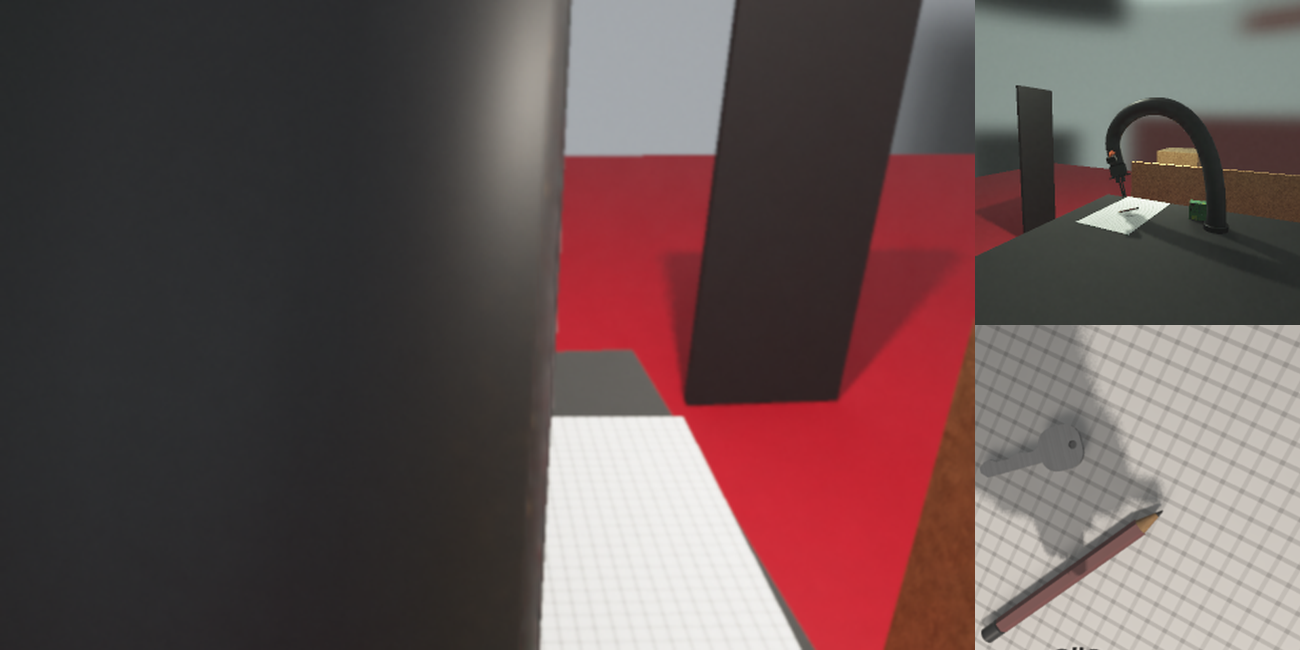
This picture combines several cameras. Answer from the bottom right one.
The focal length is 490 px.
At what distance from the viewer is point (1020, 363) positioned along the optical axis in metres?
0.23

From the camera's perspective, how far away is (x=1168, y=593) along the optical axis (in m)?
0.22

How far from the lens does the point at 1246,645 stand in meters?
0.22

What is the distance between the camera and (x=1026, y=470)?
230 mm

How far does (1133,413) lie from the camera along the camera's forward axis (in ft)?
0.73

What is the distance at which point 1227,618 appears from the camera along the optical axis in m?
0.22

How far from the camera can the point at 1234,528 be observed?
21.7 cm
